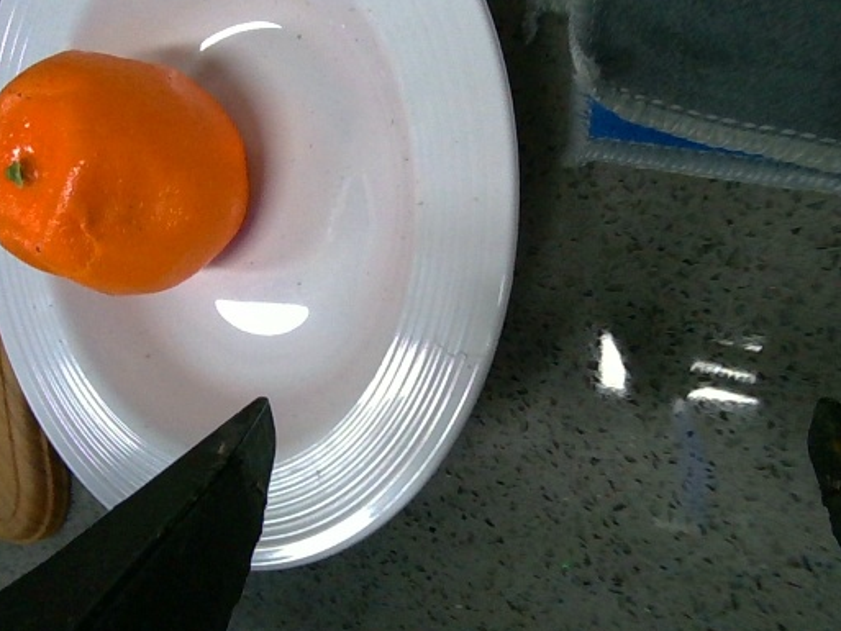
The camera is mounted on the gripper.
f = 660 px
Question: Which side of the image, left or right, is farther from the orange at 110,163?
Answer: right

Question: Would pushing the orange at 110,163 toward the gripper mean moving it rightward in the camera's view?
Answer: yes

